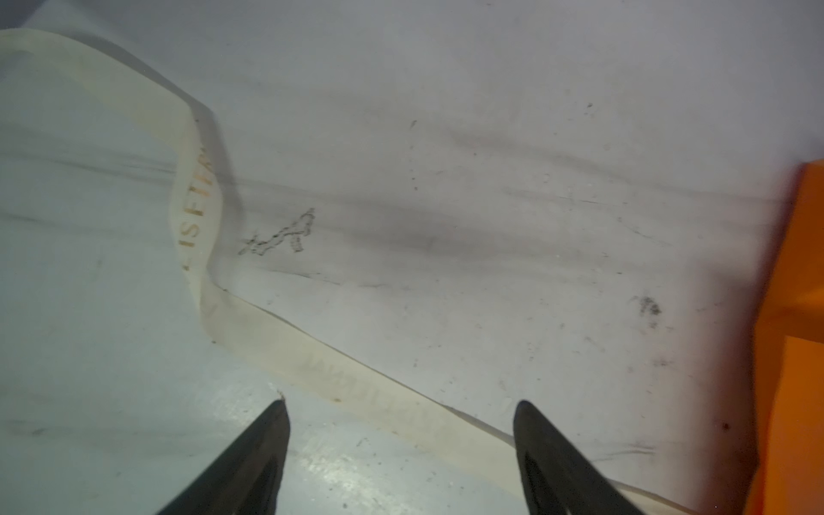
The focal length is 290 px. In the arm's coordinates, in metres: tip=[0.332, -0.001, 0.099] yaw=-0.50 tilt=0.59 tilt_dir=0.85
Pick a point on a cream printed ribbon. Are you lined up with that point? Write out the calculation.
Cream printed ribbon: pixel (356, 379)
Going straight down, the gripper lands at: (382, 359)
Error right in the picture ≈ -0.015 m
Error up in the picture ≈ -0.010 m
Picture right, in the arm's axes = (cos(yaw), sin(yaw)) = (cos(-0.50), sin(-0.50)) = (0.878, -0.479)
Picture up, in the arm's axes = (-sin(yaw), cos(yaw)) = (0.479, 0.878)
Move = error right × picture right + error up × picture up = -0.015 × (0.878, -0.479) + (-0.010) × (0.479, 0.878) = (-0.018, -0.002) m
Target = tip + move = (0.332, -0.001) + (-0.018, -0.002) = (0.314, -0.003) m
Distance to move = √((-0.018)² + (-0.002)²) = 0.018 m
Lined up (within 0.02 m)? 0.018 < 0.02, so yes
